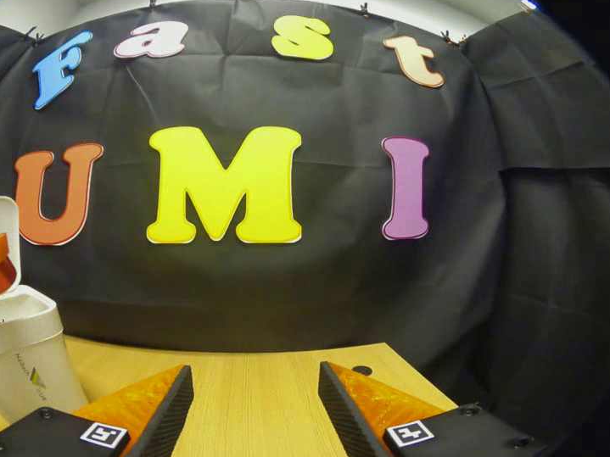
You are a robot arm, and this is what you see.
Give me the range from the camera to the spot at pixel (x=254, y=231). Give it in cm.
around 62.1 centimeters

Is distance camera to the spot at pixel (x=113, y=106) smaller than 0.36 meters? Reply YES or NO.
NO

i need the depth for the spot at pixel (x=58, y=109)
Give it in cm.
around 50.0 centimeters

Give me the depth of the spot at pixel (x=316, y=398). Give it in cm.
around 48.0 centimeters

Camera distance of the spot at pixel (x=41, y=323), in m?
around 0.211 meters

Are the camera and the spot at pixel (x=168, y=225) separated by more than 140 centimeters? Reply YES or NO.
NO

